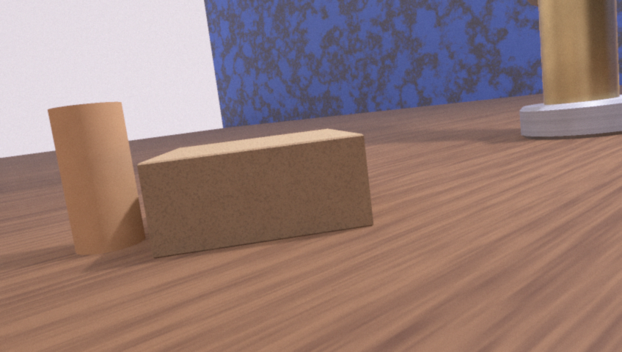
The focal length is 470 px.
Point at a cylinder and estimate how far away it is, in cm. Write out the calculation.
Location: (97, 177)
Opposite edges: (84, 104), (110, 251)
Apparent span = sqrt((110 - 84)^2 + (251 - 104)^2) = 149 px
Real span: about 7.7 cm
Depth = focal length * real span / apparent span = 470 * 7.7 / 149 = 24.3 cm
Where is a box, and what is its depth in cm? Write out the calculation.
Location: (255, 191)
Opposite edges: (144, 206), (368, 173)
Apparent span = sqrt((368 - 144)^2 + (206 - 173)^2) = 226 px
Real span: about 10.7 cm
Depth = focal length * real span / apparent span = 470 * 10.7 / 226 = 22.3 cm
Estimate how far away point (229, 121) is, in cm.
511.5
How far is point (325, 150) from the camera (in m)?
0.23
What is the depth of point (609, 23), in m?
0.47
